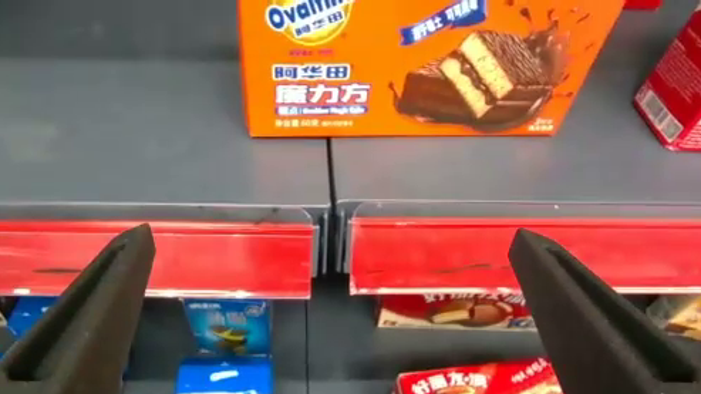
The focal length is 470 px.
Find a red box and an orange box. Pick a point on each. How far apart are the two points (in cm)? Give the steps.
Red box: at (697, 104), depth ≈ 24.6 cm
Orange box: at (363, 66), depth ≈ 23.3 cm
Gap in the image plane ≈ 18.1 cm
Depth gap = 24.6 - 23.3 = 1.3 cm
Total distance = √(gap in the image plane² + depth gap²) = √(18.1² + 1.3²) = 18.1 cm
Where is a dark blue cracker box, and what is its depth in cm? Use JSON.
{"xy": [223, 393], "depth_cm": 47.3}
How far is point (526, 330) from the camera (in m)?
0.660
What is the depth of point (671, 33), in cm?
35.1
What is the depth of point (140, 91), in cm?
29.5
